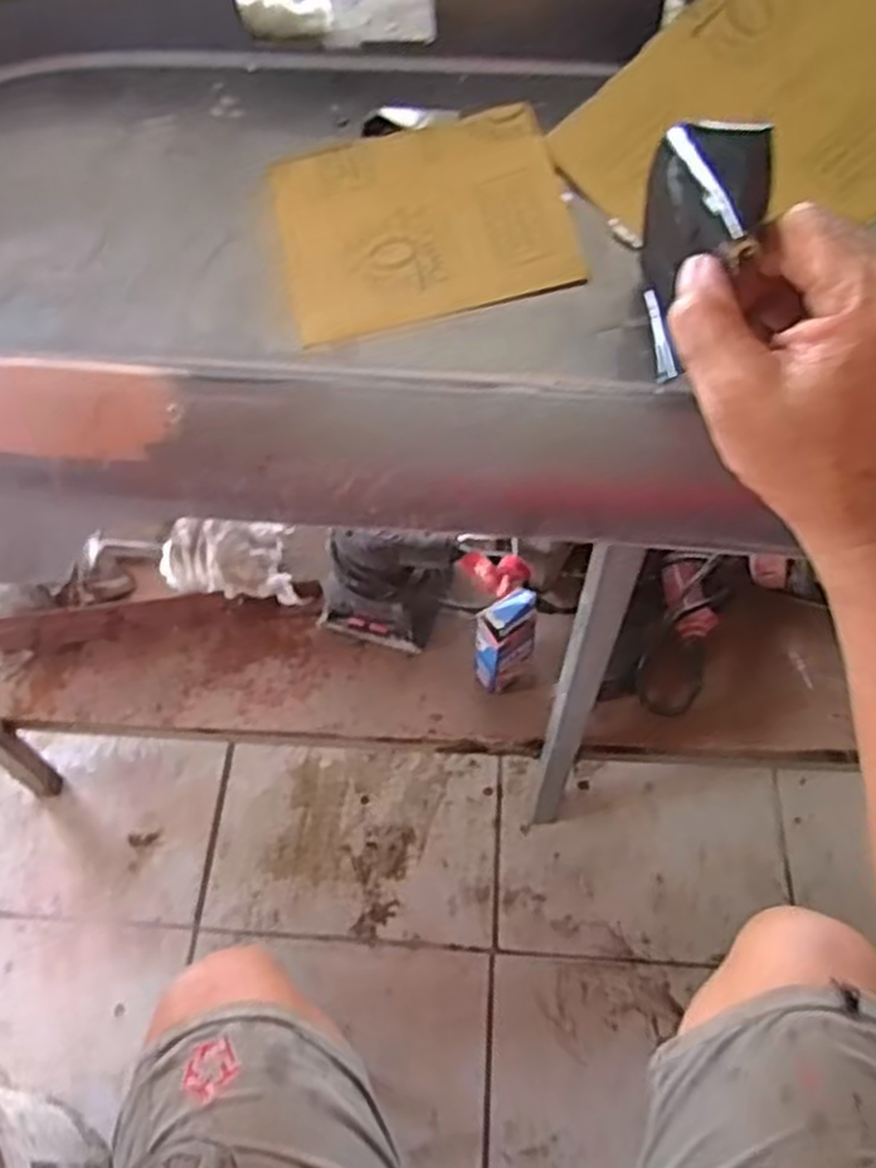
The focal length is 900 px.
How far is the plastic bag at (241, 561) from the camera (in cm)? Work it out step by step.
Edge pixels: (158, 566), (295, 581)
Real size ~ 13.9 cm
Apparent size = sqrt((295 - 158)**2 + (581 - 566)**2) = 138 px
Distance from the camera = focal length * real size / apparent size = 900 * 13.9 / 138 = 90.7 cm
